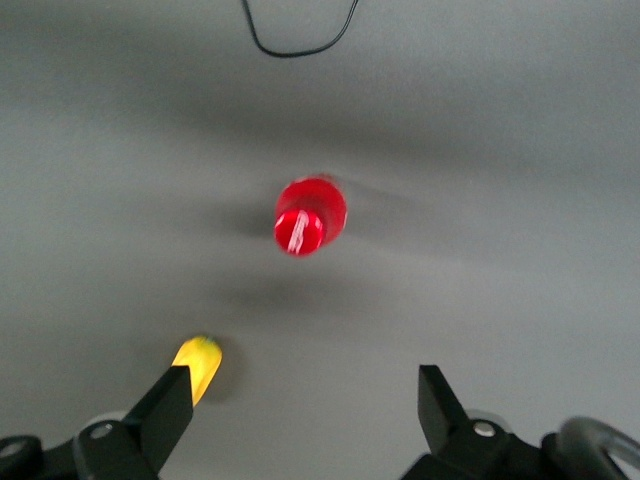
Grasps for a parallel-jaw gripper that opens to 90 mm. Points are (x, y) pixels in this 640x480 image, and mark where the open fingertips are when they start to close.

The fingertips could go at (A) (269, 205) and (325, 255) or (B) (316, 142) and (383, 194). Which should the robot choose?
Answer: A

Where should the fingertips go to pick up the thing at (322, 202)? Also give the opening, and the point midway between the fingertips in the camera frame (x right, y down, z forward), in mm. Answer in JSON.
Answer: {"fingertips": [[278, 189], [342, 242]], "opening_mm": 49, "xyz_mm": [-8, -14, 230]}

